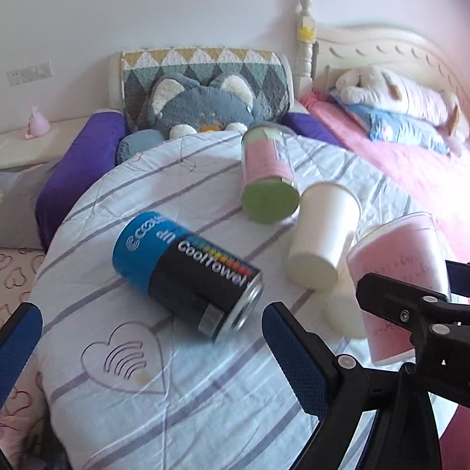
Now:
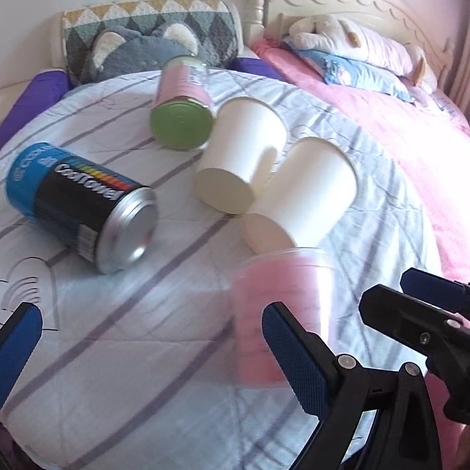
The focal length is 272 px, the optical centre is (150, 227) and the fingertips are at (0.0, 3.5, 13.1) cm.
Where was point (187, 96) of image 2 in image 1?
[280, 175]
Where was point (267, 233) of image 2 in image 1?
[351, 314]
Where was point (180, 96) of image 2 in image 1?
[273, 176]
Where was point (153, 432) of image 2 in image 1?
out of view
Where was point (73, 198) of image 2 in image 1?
[200, 278]
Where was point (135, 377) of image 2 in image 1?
[237, 432]
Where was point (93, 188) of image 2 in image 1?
[220, 272]
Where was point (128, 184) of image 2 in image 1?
[248, 270]
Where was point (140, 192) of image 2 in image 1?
[258, 277]
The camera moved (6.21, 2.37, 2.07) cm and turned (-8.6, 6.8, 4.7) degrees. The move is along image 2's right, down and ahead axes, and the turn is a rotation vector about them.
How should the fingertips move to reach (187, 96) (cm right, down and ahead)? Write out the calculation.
In image 1: (280, 175)
Lens distortion: too large to triangulate
Depth ≈ 23.5 cm
Right of the camera ≈ 3.6 cm
Down from the camera ≈ -12.5 cm
Offset = (right, down, depth) − fingertips = (3.6, -12.5, 23.5) − (0.0, 3.5, 13.1) = (3.6, -16.0, 10.4) cm
Would the fingertips close on that exact spot? no
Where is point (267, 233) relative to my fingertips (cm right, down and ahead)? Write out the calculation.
In image 1: (351, 314)
Lens distortion: too large to triangulate
Depth ≈ 17.0 cm
Right of the camera ≈ 7.9 cm
Down from the camera ≈ 0.4 cm
Offset = (right, down, depth) − fingertips = (7.9, 0.4, 17.0) − (0.0, 3.5, 13.1) = (7.9, -3.1, 3.9) cm
Would the fingertips close on that exact spot? no
